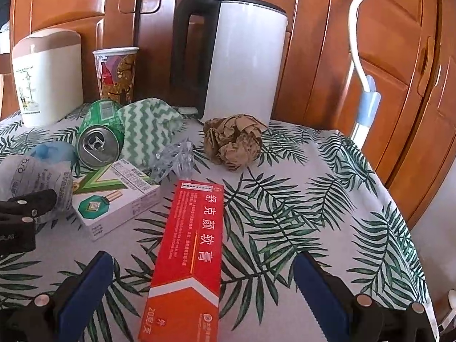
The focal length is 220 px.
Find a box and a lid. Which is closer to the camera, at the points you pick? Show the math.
Box: pixel (180, 313), depth ≈ 10.8 cm
Lid: pixel (118, 51), depth ≈ 31.0 cm
Depths: 10.8 < 31.0
Closer: box
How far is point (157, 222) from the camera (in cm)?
19.8
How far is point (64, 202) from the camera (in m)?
0.170
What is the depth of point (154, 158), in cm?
25.6
